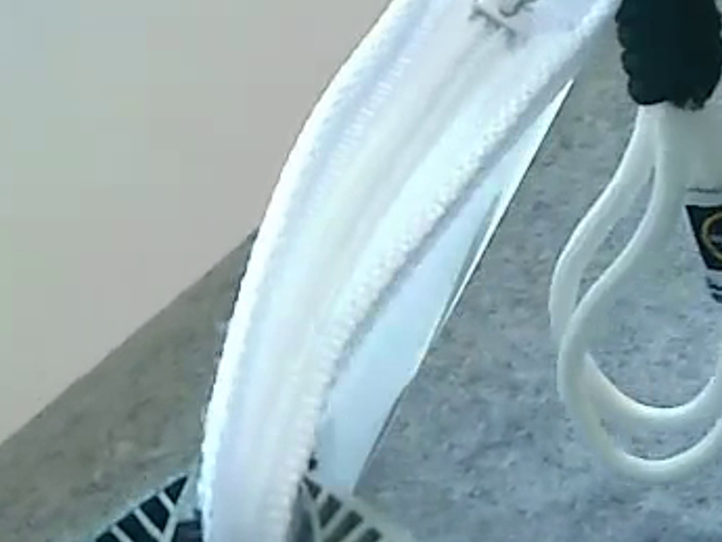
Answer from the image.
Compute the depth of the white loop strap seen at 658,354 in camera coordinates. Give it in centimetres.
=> 32.1 cm
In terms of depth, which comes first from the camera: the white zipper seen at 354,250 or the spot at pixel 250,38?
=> the white zipper seen at 354,250
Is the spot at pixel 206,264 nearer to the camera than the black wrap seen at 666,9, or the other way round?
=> the black wrap seen at 666,9
